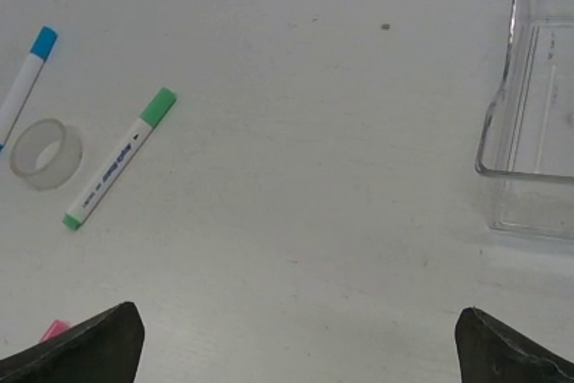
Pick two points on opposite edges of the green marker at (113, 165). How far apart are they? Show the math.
Real size ~ 12.2 cm
Endpoints: (68, 225), (171, 91)
Size in the image = sqrt((171 - 68)**2 + (225 - 91)**2) = 169 px
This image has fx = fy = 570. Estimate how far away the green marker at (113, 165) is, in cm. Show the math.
Distance = focal length * real size / size in the image = 570 * 12.2 / 169 = 41.1 cm
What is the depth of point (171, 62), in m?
0.439
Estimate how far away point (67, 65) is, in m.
0.474
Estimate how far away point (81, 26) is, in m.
0.489
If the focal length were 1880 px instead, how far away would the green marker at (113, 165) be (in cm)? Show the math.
Distance = focal length * real size / size in the image = 1880 * 12.2 / 169 = 135.7 cm
